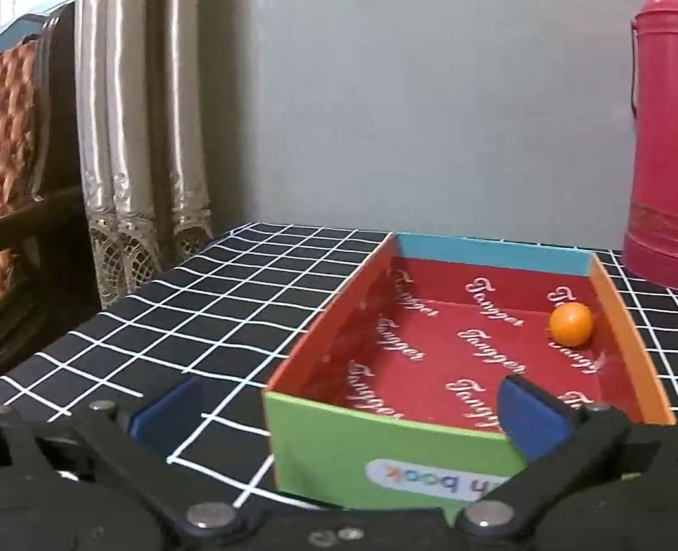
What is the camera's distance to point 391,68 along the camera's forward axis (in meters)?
0.574

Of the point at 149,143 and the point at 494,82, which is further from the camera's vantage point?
the point at 149,143

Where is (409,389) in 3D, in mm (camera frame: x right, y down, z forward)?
(43, 69, 277)

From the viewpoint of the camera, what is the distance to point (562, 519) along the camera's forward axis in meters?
0.054

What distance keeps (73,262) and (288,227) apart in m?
0.357

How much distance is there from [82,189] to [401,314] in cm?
50.6

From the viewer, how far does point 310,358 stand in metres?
0.226

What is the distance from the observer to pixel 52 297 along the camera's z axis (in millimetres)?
648

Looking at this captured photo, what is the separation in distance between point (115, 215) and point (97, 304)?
0.195 metres

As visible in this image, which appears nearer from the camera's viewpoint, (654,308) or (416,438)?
(416,438)

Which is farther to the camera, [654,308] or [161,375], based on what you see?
[654,308]

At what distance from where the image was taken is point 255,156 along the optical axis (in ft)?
2.240

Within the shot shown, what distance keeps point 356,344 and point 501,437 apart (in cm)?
15.6

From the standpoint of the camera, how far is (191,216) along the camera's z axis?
64.6 cm

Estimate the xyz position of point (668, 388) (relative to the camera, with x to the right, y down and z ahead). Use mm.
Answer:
(221, 78, 253)

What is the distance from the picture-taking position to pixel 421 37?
1.795ft

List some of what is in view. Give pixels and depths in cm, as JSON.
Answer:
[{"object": "box", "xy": [389, 440], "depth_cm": 16.5}]

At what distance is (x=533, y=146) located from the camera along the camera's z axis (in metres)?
0.542
